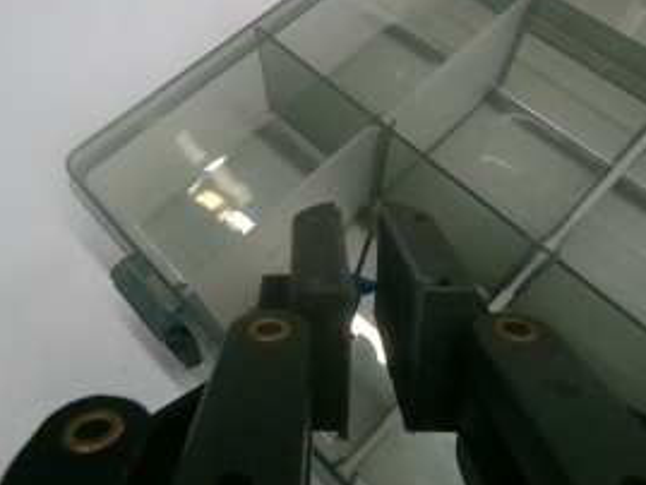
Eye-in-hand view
**Is there a latch in this image? Yes or no?**
yes

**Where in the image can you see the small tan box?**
can't see any small tan box

**At which pixel can you see the box, and how far away, in inches?**
column 198, row 70, 5.5 inches

**depth from camera for the surface at column 126, row 200**
about 5.9 inches

**Give a pixel on a divider, and its distance along the optical axis in inches.**
column 318, row 178, 4.6 inches

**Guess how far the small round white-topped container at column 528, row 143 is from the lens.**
small round white-topped container not visible

**Need depth of the surface at column 238, row 99 from the camera.**
about 6.3 inches

